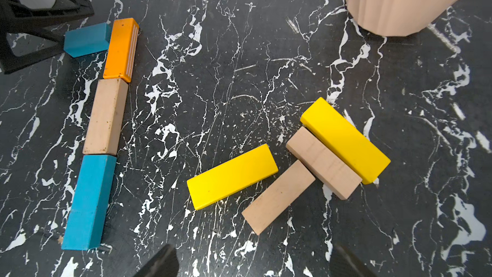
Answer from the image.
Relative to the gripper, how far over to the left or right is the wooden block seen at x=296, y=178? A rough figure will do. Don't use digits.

right by four centimetres

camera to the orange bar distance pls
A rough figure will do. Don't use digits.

twenty-four centimetres

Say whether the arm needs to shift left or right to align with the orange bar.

left

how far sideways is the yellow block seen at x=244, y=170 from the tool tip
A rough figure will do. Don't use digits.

left by one centimetre

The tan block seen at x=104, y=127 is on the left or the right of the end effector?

left

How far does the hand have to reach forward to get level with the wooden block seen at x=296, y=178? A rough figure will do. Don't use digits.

nine centimetres

